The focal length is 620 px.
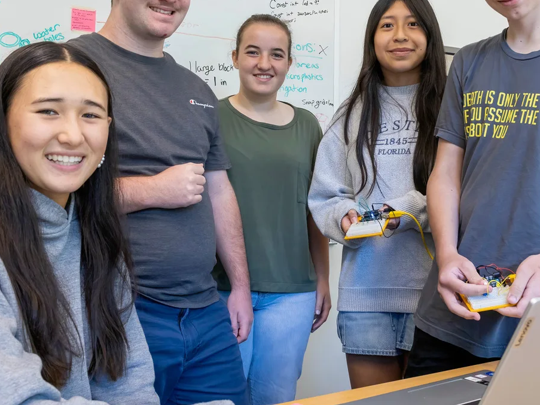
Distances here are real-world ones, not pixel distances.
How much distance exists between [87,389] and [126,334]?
14 centimetres

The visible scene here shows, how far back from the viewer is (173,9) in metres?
1.56

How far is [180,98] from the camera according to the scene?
157 centimetres

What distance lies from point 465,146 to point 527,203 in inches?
9.7

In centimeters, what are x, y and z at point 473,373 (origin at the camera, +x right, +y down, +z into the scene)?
(38, 32, 116)

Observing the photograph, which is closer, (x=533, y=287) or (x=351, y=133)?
(x=533, y=287)

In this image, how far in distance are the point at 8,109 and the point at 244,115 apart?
1062 millimetres

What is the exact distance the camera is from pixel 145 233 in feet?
4.64

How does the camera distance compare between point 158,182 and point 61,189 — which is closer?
point 61,189

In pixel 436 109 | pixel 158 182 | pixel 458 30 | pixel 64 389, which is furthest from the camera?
pixel 458 30

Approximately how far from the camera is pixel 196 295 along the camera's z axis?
1.48m

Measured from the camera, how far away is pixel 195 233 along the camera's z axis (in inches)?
59.0

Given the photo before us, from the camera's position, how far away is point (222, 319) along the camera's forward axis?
1.54 meters

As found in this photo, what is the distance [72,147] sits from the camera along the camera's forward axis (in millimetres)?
1019

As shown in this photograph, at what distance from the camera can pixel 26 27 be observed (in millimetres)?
2242

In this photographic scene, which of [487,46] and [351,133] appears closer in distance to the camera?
[487,46]

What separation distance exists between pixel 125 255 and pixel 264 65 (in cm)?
98

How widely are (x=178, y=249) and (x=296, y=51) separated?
1.58 metres

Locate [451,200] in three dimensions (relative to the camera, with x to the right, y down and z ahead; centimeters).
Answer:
(41, 0, 138)

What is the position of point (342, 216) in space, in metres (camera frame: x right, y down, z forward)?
(0.20, 0.04, 1.67)

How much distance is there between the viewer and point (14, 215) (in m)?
0.94

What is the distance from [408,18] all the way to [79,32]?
49.3 inches

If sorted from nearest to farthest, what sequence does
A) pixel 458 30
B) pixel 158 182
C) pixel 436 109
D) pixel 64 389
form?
pixel 64 389
pixel 158 182
pixel 436 109
pixel 458 30
